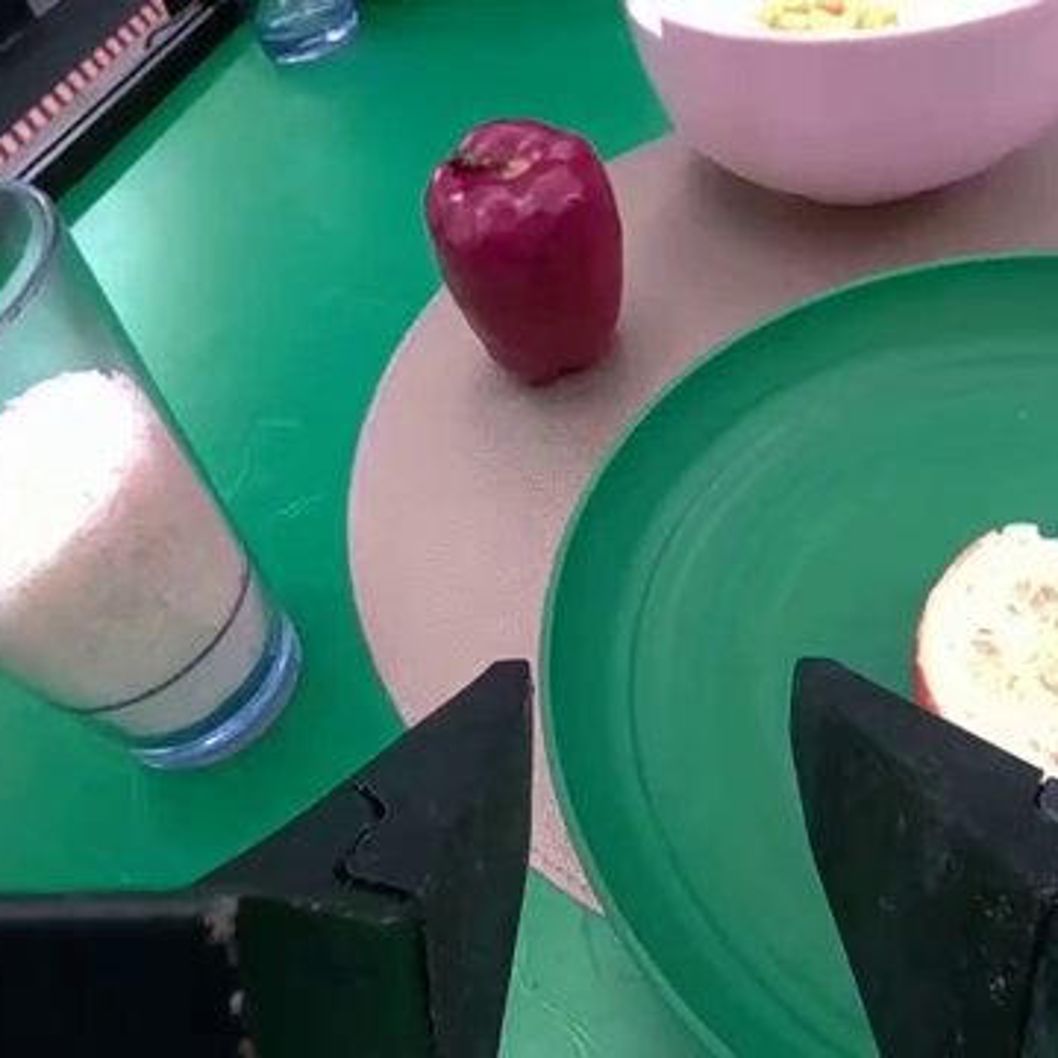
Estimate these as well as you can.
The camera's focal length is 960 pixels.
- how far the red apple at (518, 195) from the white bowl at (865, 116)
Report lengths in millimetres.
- A string stretched from the red apple at (518, 195) to the white bowl at (865, 116) would measure 113 mm.
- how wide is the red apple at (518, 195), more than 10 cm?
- no
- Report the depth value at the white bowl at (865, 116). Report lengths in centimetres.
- The distance from the camera to the white bowl at (865, 116) is 29.9 cm.
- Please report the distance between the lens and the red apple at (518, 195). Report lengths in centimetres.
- The red apple at (518, 195) lies at roughly 28.7 cm from the camera.
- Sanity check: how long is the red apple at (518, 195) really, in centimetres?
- The length of the red apple at (518, 195) is about 8.3 cm.
